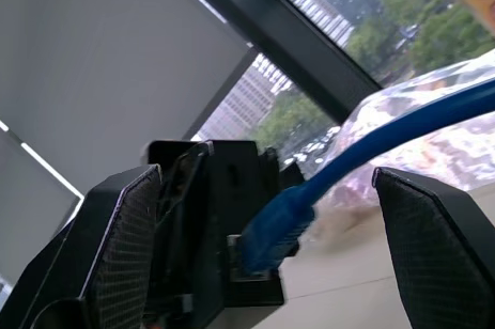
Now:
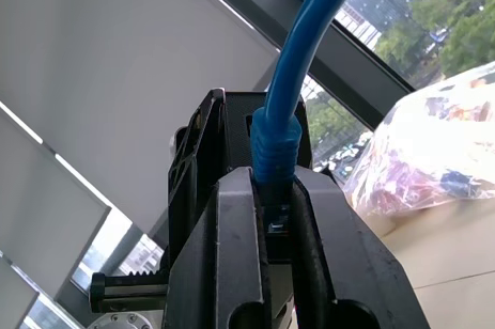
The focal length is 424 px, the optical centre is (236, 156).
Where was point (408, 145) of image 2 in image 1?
hidden
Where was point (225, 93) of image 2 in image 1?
moved
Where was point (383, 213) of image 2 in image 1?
[345, 208]
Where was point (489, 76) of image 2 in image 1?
[448, 78]
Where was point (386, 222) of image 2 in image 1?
[348, 218]
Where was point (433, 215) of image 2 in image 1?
hidden
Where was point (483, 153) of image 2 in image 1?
[439, 153]
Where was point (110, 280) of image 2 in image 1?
moved
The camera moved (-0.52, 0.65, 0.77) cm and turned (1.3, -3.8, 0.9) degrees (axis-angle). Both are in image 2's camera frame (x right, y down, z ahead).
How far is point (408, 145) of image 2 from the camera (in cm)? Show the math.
Same point in image 1: hidden, so can't triangulate
Estimated depth ≈ 51.0 cm
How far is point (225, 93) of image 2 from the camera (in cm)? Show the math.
Same point in image 1: it moved, so can't triangulate
Estimated depth ≈ 13.2 cm
